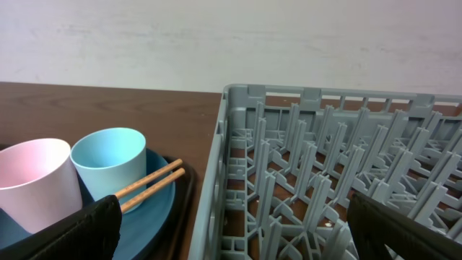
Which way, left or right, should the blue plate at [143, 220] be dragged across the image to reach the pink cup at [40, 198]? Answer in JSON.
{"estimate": "left"}
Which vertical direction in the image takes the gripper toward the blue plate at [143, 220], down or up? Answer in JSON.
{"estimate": "down"}
